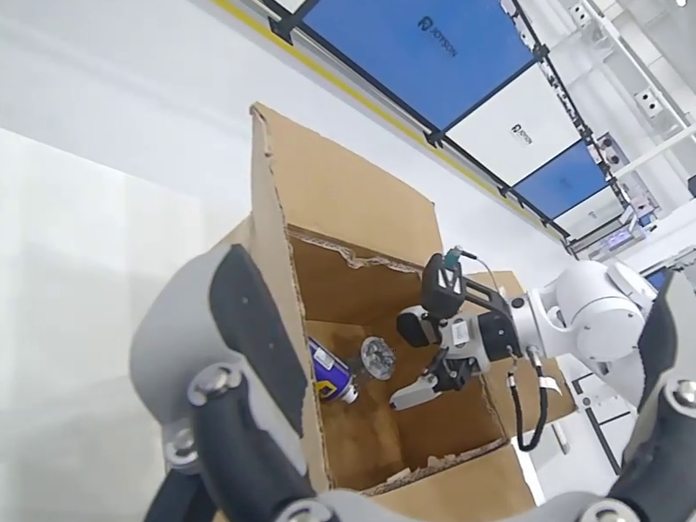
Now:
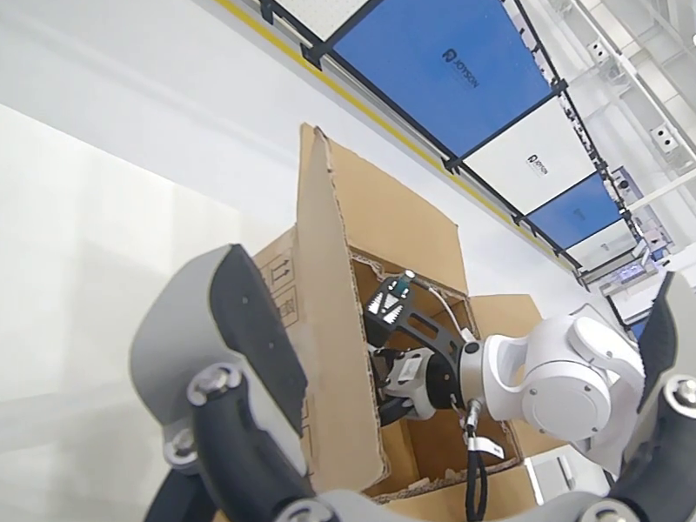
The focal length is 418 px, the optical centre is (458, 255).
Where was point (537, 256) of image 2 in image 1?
[524, 227]
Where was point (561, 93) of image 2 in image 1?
[543, 59]
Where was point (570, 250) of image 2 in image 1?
[558, 219]
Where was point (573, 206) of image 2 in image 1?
[560, 175]
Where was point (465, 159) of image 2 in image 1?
[448, 132]
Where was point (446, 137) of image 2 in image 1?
[427, 109]
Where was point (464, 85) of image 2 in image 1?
[442, 55]
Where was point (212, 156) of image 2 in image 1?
[182, 141]
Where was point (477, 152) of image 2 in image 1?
[458, 124]
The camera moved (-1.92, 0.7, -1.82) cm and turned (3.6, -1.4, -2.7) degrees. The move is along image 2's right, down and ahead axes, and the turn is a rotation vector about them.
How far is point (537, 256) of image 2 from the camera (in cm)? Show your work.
In image 1: (524, 227)
Lens distortion: small
Corrected for the turn = (524, 227) rotated by (-3.6, 1.4, 2.7) degrees = (535, 257)
Disparity in x = 535 − 537 = -2 px, too small to triangulate
Depth ≈ 450.8 cm
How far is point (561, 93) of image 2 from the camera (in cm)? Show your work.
In image 1: (543, 59)
Lens distortion: small
Corrected for the turn = (543, 59) rotated by (-3.6, 1.4, 2.7) degrees = (560, 94)
Disparity in x = 560 − 561 = -1 px, too small to triangulate
Depth ≈ 308.0 cm
